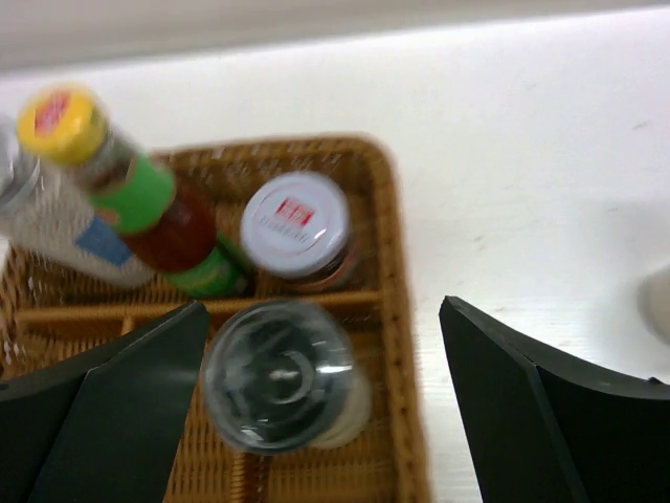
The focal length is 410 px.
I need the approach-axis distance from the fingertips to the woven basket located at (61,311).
7.1 cm
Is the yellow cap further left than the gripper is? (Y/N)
Y
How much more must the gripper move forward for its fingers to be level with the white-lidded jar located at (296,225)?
8.3 cm
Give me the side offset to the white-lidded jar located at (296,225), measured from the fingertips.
left: 1.7 cm
